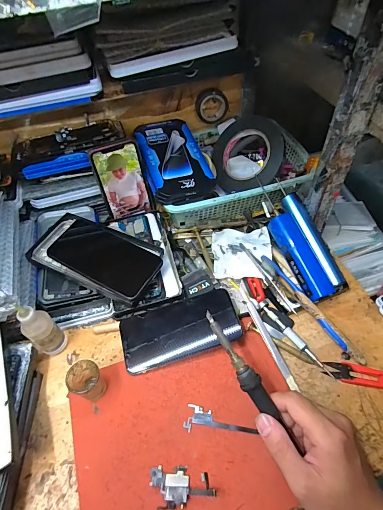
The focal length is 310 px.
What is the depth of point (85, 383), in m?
0.36
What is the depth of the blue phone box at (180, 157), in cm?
53.1
